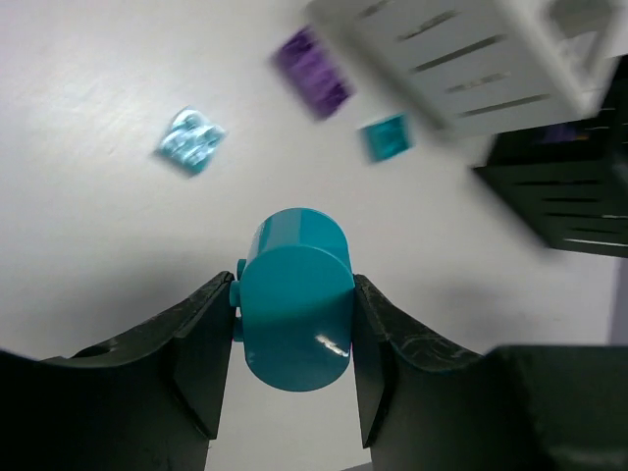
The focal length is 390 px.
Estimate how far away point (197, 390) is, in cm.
9.4
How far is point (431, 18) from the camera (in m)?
0.259
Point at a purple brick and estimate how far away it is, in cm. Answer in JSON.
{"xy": [304, 61], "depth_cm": 28.7}
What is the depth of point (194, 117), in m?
0.255
